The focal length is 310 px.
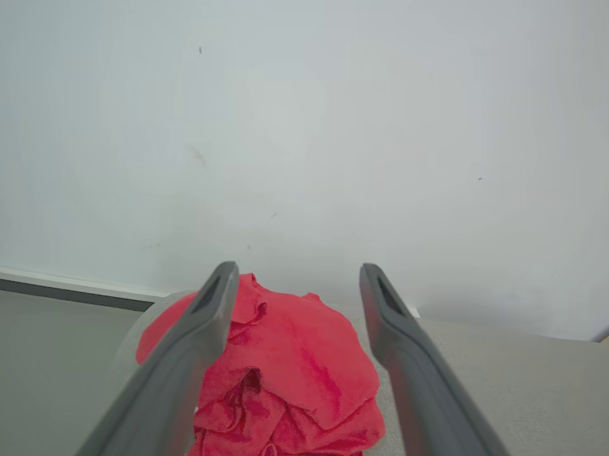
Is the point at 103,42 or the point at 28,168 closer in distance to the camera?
the point at 103,42

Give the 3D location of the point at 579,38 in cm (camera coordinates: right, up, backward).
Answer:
(35.0, 24.2, -39.1)

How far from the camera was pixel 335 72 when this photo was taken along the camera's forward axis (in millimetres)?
412

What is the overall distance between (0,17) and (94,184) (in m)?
0.23

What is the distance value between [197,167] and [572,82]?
1.772ft

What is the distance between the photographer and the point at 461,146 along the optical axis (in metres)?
0.46

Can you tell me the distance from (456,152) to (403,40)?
172 mm

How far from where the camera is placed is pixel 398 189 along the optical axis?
0.49 metres

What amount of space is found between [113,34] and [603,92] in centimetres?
65.4

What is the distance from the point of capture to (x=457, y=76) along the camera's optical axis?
0.41 m

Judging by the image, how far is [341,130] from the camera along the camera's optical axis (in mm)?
448

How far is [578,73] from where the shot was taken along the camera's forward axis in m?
0.41

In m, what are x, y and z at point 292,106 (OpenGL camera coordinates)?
(-0.018, 0.165, -0.433)

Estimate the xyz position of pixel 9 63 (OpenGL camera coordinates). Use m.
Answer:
(-0.397, 0.224, -0.406)

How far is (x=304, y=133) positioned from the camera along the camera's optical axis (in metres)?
0.45

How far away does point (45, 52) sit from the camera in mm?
400

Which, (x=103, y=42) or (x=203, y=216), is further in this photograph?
(x=203, y=216)

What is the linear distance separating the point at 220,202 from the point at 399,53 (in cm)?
33.1

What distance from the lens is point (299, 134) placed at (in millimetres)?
452

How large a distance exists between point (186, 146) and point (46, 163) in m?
0.23
